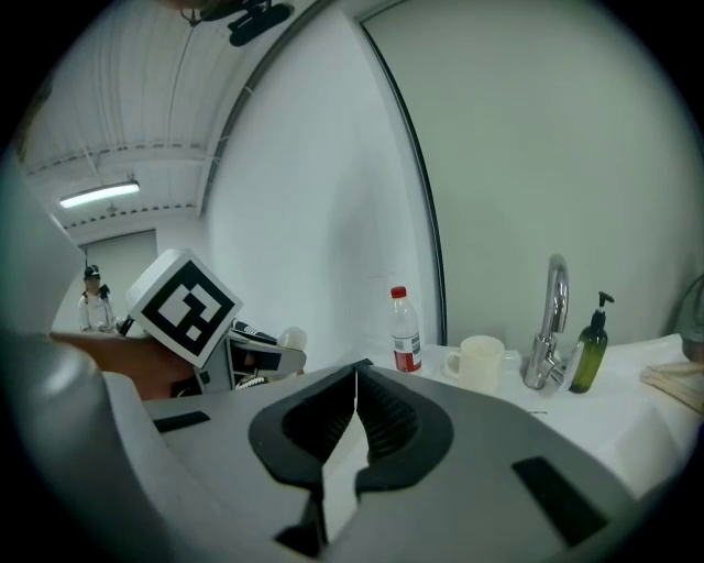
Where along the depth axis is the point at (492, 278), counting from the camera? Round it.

42 centimetres

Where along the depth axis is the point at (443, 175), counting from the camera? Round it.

44 centimetres

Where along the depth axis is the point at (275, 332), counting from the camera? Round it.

111 centimetres

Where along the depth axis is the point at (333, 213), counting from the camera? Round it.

54 centimetres

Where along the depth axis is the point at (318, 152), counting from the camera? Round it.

53 centimetres

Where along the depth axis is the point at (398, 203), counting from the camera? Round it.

39 centimetres

